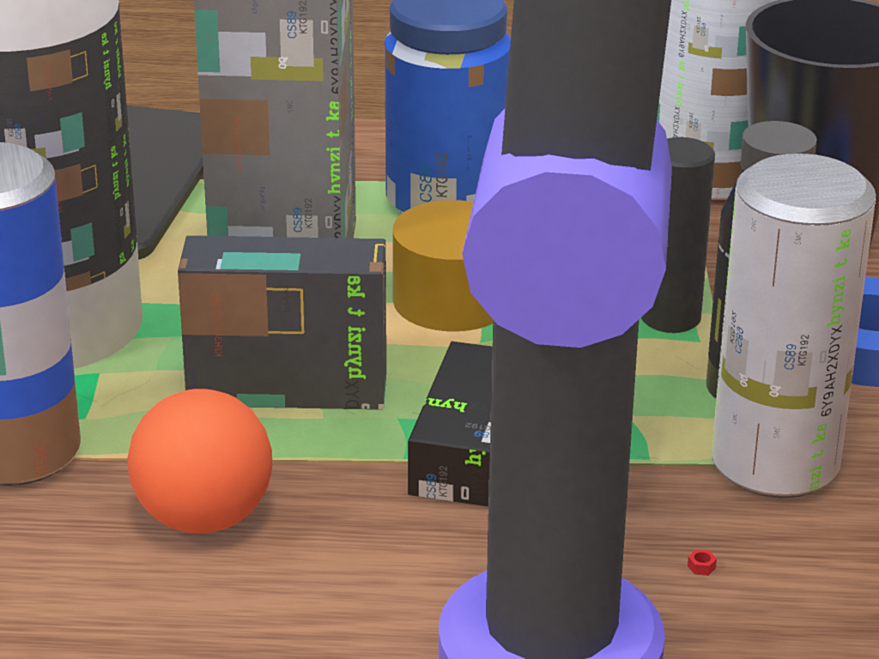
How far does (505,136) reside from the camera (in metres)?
0.646

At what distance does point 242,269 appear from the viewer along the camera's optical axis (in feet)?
2.911

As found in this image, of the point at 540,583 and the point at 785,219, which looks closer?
the point at 540,583

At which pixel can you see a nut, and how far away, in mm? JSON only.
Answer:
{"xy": [701, 562], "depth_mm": 836}

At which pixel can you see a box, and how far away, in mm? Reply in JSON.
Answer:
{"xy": [285, 320], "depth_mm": 899}

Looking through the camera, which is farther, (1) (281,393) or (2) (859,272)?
(1) (281,393)

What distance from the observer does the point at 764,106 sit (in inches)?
38.95

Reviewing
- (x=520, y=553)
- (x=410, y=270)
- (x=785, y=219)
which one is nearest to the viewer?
(x=520, y=553)

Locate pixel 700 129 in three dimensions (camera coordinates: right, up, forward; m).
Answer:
(0.129, 0.099, 1.061)

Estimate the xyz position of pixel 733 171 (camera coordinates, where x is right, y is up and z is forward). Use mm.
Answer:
(147, 79, 1071)

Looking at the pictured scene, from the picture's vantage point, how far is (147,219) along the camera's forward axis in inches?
41.26

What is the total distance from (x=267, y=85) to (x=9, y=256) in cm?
16.2

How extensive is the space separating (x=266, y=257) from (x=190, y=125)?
0.259 metres

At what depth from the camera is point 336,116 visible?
933 millimetres

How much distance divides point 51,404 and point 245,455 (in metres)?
0.091

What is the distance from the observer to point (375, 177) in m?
1.107

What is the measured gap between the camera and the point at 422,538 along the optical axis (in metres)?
0.848

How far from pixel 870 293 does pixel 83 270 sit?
35.4 centimetres

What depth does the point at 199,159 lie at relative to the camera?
1.103 meters
